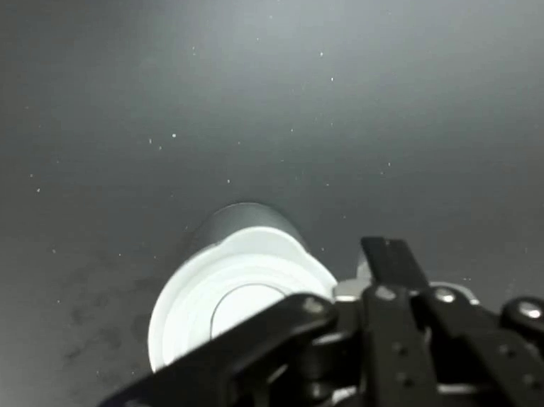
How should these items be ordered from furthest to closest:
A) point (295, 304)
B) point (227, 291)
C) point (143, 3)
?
point (143, 3)
point (227, 291)
point (295, 304)

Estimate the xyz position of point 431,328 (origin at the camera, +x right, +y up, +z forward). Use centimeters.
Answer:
(3.6, -2.8, 11.6)

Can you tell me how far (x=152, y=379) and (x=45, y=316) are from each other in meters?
0.396

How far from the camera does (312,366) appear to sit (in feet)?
0.395

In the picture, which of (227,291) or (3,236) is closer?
(227,291)

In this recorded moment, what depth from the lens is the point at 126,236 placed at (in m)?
0.447

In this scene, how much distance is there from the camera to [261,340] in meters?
0.106

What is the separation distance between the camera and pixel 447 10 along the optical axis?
0.455 meters

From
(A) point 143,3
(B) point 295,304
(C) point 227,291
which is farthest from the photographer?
(A) point 143,3

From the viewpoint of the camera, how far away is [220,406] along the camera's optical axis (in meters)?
0.089

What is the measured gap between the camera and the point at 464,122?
0.461 m

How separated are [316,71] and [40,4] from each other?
0.231 m

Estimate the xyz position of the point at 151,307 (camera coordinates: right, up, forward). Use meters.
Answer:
(-0.104, -0.090, 0.452)

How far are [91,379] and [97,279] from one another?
87 millimetres

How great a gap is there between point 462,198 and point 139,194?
0.937 feet

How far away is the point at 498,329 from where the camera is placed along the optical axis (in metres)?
0.106

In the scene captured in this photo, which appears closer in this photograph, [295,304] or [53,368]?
[295,304]

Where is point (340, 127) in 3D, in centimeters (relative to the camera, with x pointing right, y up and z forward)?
(6.0, 6.6, 45.4)

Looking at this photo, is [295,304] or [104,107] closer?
[295,304]

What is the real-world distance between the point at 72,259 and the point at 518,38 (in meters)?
0.434

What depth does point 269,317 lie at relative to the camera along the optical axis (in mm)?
116

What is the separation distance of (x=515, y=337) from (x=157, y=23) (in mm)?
409

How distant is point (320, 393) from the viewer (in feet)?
0.401
